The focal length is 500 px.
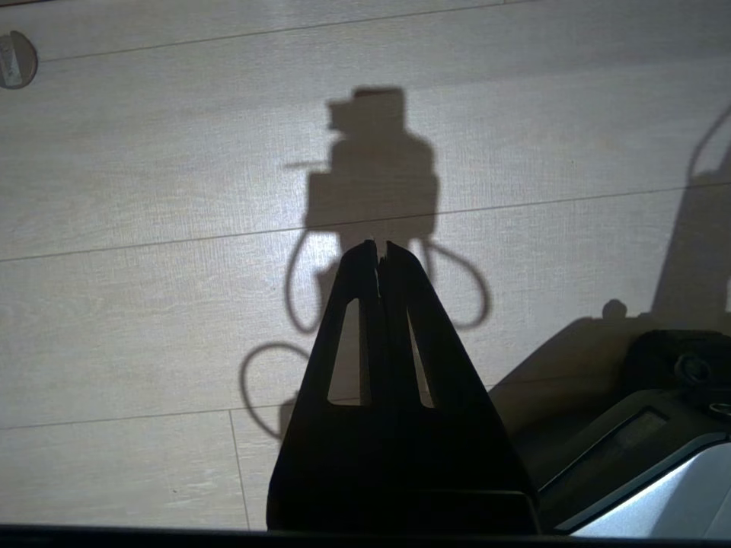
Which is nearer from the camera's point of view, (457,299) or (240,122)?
(240,122)

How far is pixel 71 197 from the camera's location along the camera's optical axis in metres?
0.512

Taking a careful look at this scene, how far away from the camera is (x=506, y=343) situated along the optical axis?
555 millimetres

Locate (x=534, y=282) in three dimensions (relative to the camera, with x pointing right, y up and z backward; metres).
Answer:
(0.180, -0.009, -0.544)

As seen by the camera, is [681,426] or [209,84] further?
[209,84]

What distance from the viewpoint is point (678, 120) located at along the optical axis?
52.0 cm

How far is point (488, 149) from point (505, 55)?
0.297 ft

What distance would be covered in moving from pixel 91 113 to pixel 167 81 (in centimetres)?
8.7

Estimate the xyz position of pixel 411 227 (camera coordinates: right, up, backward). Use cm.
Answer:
(4.8, 4.9, -53.0)

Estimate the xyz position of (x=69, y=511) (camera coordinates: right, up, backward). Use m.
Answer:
(-0.369, -0.297, -0.592)

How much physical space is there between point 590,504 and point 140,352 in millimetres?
460

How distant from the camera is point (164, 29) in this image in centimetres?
48.4

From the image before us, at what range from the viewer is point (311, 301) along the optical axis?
541 mm

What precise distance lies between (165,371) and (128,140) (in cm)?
25.6

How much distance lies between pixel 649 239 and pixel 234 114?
0.452 m

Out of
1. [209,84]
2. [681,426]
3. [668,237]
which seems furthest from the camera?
[668,237]

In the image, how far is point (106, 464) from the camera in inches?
22.74

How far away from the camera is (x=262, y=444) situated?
1.882 feet

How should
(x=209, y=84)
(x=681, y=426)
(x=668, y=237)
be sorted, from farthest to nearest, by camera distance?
(x=668, y=237) > (x=209, y=84) > (x=681, y=426)

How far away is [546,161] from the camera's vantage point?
0.523 m

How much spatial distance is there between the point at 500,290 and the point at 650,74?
0.845 ft

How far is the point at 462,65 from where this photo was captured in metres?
0.502

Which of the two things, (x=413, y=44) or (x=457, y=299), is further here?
(x=457, y=299)
